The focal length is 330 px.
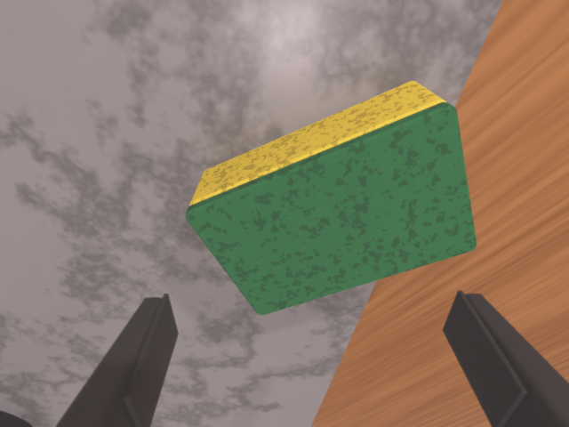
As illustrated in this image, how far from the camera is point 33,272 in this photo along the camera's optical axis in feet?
0.645

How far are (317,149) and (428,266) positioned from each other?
0.394ft

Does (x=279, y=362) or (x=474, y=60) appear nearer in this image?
(x=474, y=60)

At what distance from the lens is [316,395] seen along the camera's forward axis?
0.280 m

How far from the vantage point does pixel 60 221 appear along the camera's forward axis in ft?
0.577

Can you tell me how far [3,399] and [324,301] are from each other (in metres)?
0.290

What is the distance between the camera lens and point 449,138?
112 mm

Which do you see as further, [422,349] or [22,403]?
[22,403]

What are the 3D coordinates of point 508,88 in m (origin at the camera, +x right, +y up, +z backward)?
(0.096, 0.054, -0.141)

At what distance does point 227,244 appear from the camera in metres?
0.137

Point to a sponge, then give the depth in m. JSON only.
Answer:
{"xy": [340, 201], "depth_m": 0.126}

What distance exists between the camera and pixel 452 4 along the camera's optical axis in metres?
0.123

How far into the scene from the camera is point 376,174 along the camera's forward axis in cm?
11.9

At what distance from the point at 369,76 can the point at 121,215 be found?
0.460 ft

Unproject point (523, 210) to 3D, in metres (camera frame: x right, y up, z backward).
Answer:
(0.128, 0.002, -0.176)

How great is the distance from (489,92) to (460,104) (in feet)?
0.039

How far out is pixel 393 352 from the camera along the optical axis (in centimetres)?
24.8

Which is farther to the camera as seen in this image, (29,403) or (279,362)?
(29,403)
